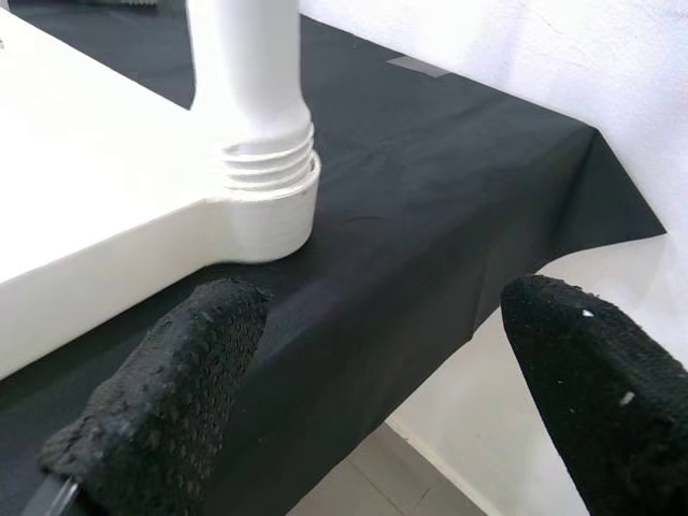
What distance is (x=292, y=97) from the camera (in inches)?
6.67

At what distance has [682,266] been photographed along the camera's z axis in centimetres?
37.2

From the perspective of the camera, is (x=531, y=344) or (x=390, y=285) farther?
(x=390, y=285)

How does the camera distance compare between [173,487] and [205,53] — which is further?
[205,53]

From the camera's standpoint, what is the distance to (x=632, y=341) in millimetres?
68

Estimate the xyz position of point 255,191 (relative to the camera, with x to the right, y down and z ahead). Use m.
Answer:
(-0.033, -0.025, 0.166)

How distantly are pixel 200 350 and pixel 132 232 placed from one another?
0.10m

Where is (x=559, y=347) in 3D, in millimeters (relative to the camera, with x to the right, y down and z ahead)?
(39, 16, 78)

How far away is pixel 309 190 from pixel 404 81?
28.3 centimetres

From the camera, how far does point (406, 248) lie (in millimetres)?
224

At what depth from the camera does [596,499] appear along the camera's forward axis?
0.229 feet

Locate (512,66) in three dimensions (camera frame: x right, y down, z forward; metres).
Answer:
(0.158, -0.180, 0.407)

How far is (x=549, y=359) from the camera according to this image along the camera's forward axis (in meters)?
0.08

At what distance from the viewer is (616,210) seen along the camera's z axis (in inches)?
14.64

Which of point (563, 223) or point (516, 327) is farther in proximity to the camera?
point (563, 223)

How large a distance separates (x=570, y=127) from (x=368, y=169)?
20.7 centimetres

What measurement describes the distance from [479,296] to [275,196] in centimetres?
18.0

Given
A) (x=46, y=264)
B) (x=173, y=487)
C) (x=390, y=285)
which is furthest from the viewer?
(x=390, y=285)

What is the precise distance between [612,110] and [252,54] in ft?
1.11

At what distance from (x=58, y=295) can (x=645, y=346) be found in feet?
0.52

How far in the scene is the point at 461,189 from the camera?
271 millimetres

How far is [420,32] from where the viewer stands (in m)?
0.46

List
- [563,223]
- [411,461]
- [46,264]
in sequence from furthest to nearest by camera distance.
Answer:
[411,461] > [563,223] > [46,264]
